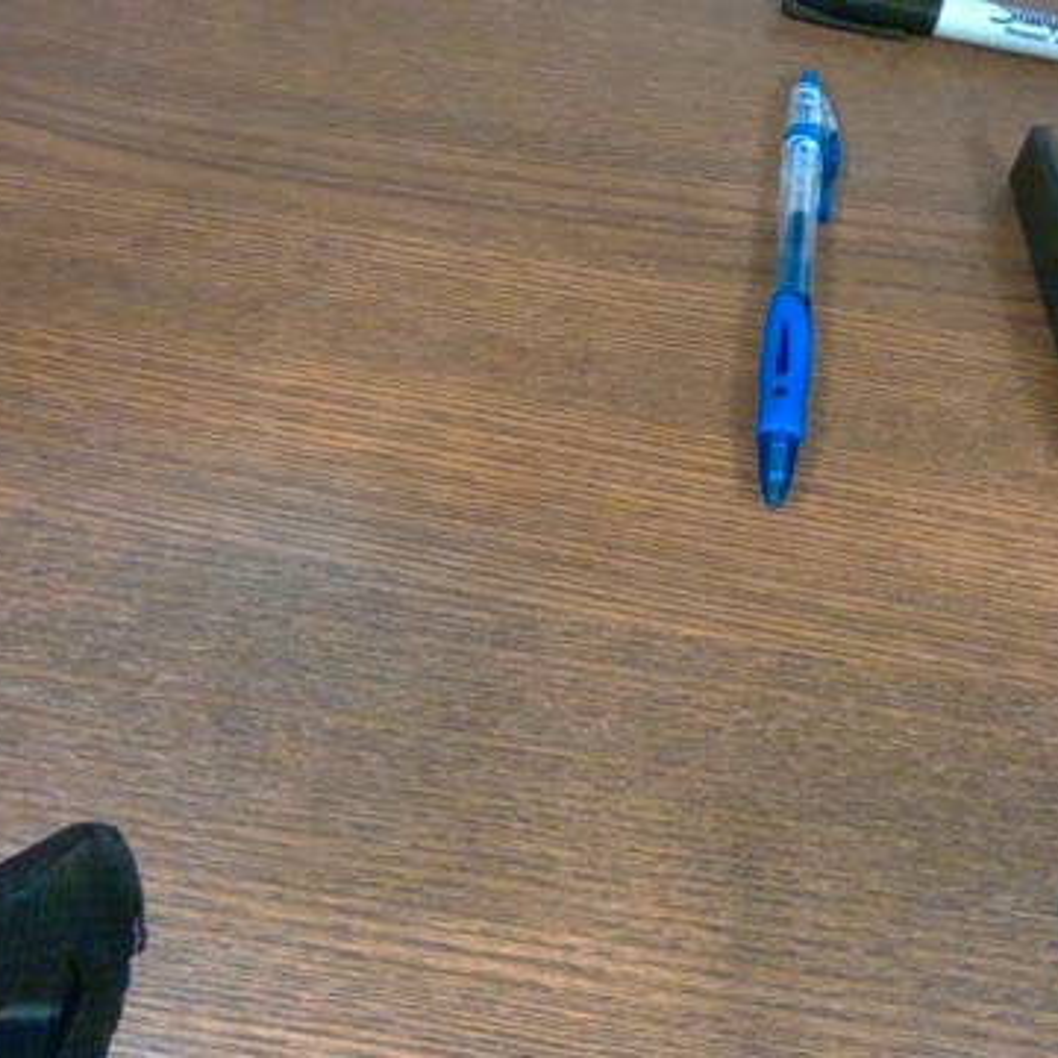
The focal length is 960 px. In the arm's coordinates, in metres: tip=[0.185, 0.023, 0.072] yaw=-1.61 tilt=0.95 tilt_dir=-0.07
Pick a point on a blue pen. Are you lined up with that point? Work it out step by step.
Blue pen: at (809, 145)
Spot straight below the gripper: (587, 944)
Offset right in the image ≈ 0.056 m
Offset up in the image ≈ 0.197 m
Image right, in the arm's axes = (cos(yaw), sin(yaw)) = (cos(-1.61), sin(-1.61)) = (-0.039, -0.999)
Image up, in the arm's axes = (-sin(yaw), cos(yaw)) = (0.999, -0.039)
Move = offset right × image right + offset up × image up = 0.056 × (-0.039, -0.999) + 0.197 × (0.999, -0.039) = (0.195, -0.064) m
Goal = tip + move = (0.185, 0.023) + (0.195, -0.064) = (0.380, -0.041) m
Length of the move = √(0.195² + (-0.064)²) = 0.205 m
Lined up (within 0.02 m)? 0.205 ≥ 0.02, so no
